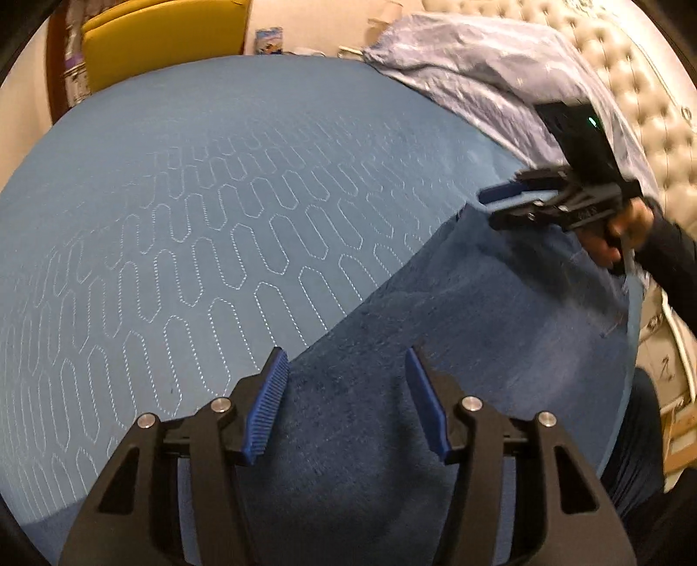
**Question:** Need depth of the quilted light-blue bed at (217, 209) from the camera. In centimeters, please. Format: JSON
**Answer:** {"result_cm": 28.9}

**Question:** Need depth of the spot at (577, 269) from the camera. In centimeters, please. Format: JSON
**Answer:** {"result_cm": 21.9}

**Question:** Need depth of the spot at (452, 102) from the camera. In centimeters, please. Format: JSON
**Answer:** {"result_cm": 65.4}

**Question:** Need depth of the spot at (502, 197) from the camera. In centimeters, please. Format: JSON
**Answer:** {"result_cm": 25.5}

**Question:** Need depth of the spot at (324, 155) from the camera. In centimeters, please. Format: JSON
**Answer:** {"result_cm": 39.8}

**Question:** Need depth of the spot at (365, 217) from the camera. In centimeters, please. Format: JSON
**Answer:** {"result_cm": 32.5}

